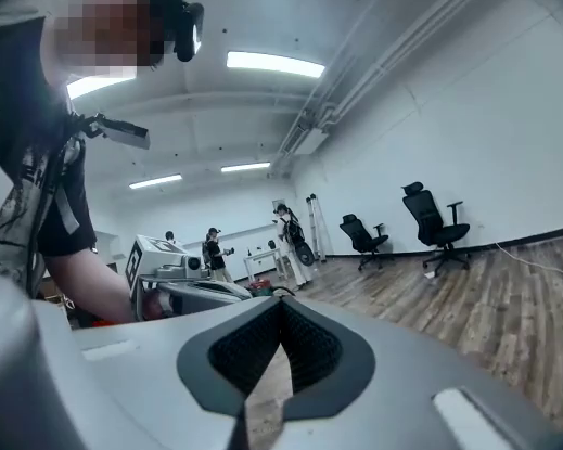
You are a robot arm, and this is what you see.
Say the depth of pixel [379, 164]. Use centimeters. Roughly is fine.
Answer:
259
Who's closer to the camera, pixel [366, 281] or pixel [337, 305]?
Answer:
pixel [337, 305]
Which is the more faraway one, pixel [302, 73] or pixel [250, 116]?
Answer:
pixel [250, 116]
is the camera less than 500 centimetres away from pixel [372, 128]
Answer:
yes
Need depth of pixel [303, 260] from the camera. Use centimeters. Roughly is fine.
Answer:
301
